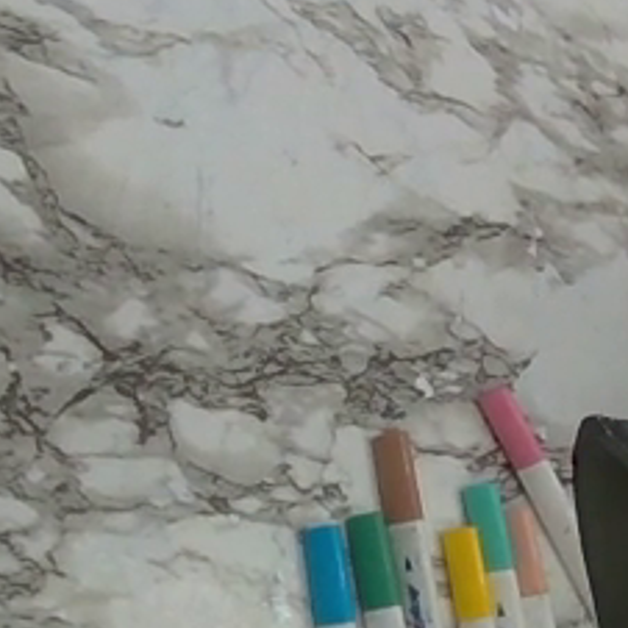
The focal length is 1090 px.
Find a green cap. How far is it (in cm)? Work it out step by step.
Location: (370, 546)
Endpoints: (364, 516), (381, 606)
Size in the image = √((381 − 364)² + (606 − 516)²) = 92 px
True size ≈ 2.9 cm
Depth = focal length × true size ÷ size in the image = 1090 × 2.9 ÷ 92 = 34.4 cm
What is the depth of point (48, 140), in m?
0.340
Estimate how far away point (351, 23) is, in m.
0.423
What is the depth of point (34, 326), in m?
0.320
